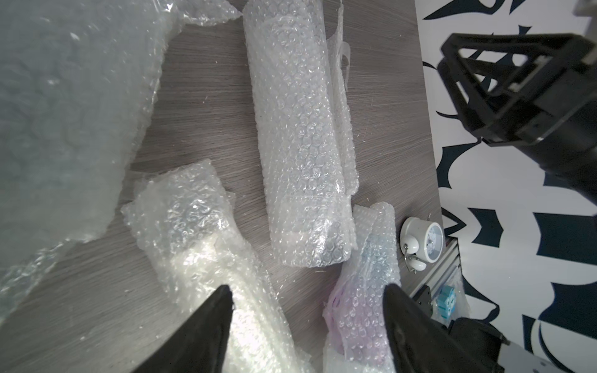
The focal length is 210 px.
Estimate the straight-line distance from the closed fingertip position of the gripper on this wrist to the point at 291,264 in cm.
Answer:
9.6

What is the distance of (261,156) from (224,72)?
100mm

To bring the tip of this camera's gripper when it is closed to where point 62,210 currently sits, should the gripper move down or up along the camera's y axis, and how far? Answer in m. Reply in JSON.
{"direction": "up", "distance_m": 0.036}

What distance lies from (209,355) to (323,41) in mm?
250

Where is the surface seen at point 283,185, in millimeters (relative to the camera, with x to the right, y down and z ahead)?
(-19, 5, 194)

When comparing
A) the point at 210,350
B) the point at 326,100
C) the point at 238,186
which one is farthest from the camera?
the point at 238,186

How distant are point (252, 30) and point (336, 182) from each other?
0.165m

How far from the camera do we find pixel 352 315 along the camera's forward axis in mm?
245

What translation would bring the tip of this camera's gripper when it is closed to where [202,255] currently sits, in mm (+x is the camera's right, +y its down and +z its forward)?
(-79, 5, 66)

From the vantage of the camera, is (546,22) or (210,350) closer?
(210,350)

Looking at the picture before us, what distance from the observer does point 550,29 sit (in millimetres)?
407

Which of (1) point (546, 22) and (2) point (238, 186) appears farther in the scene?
(1) point (546, 22)

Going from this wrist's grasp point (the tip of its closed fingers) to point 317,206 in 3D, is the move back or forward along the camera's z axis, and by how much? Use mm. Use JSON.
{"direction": "forward", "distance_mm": 97}

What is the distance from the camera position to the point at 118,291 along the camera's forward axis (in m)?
0.174

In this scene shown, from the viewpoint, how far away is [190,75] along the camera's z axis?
8.23 inches

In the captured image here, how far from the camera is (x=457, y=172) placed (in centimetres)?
57.7

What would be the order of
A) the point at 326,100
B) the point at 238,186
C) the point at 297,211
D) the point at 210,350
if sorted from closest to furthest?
the point at 210,350 < the point at 297,211 < the point at 326,100 < the point at 238,186

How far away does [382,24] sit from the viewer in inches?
16.73

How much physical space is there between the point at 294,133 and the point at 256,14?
4.66 inches

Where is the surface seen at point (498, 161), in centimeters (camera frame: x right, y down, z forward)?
(47.1, -4.0, 50.7)

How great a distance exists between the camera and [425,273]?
1.629 feet

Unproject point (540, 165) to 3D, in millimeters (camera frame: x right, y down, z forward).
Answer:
(203, -11, 179)

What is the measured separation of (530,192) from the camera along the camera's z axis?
1.551 feet

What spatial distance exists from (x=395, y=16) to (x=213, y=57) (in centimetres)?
43.4

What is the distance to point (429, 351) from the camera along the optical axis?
6.3cm

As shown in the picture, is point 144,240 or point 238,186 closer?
point 144,240

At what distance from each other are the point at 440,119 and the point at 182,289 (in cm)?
67.6
